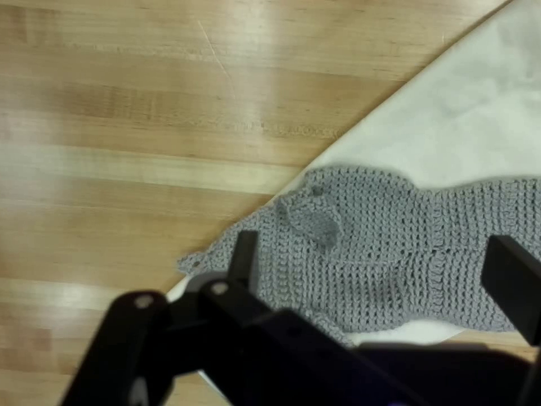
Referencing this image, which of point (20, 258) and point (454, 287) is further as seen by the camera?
point (20, 258)

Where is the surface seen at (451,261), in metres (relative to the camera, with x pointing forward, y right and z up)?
(0.344, 0.155, -0.051)

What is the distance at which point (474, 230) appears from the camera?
0.337 metres

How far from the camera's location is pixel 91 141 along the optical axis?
357 millimetres

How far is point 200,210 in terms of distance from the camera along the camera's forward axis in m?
0.368

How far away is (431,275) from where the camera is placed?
34.7cm

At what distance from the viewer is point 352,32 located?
316 millimetres

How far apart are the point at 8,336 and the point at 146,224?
19.0cm

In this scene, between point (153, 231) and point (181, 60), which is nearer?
point (181, 60)

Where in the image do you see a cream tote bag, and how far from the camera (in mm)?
[477,130], 326 mm

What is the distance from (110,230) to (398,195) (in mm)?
255

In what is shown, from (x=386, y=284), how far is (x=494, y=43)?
20.9 centimetres

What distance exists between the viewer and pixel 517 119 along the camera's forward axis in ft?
1.052

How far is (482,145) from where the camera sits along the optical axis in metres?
0.329

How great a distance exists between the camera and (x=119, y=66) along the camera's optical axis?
337 millimetres

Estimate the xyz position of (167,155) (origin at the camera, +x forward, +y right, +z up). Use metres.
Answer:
(0.356, -0.086, 0.040)

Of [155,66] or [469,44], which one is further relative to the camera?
[155,66]

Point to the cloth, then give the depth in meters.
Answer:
(387, 225), 0.345 meters

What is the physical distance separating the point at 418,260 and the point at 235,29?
0.790ft
